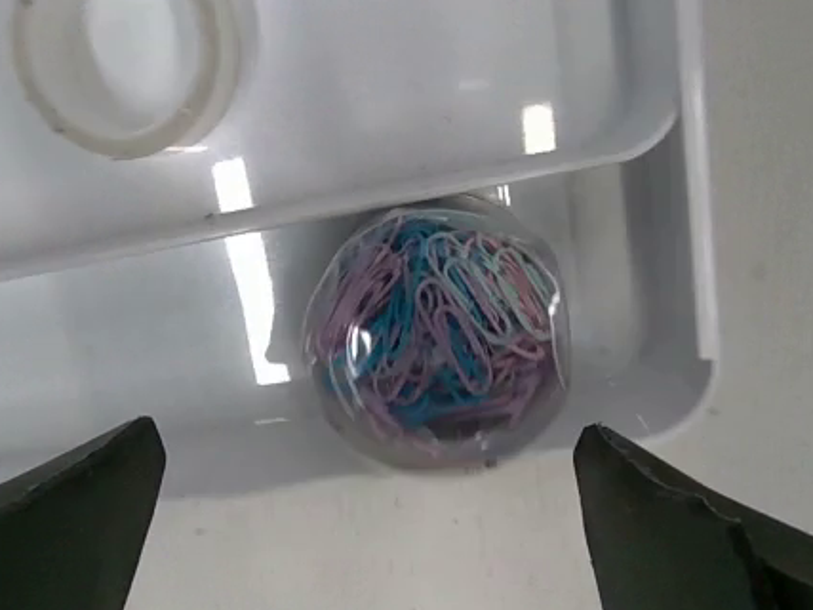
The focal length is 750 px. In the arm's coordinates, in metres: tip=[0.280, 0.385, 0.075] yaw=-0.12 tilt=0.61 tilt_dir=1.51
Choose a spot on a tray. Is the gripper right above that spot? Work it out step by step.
Tray: at (459, 39)
Where the gripper would land: (372, 414)
Offset right in the picture: about 0.017 m
Offset up in the picture: about 0.082 m
Picture right, in the arm's axes = (cos(yaw), sin(yaw)) = (cos(-0.12), sin(-0.12)) = (0.993, -0.120)
Picture up, in the arm's axes = (-sin(yaw), cos(yaw)) = (0.120, 0.993)
Move = offset right * picture right + offset up * picture up = 0.017 * (0.993, -0.120) + 0.082 * (0.120, 0.993) = (0.027, 0.079) m
New position = tip + move = (0.280, 0.385) + (0.027, 0.079) = (0.307, 0.464) m
Length of the move = sqrt(0.027^2 + 0.079^2) = 0.083 m
Lined up (within 0.02 m)? 0.083 >= 0.02, so no
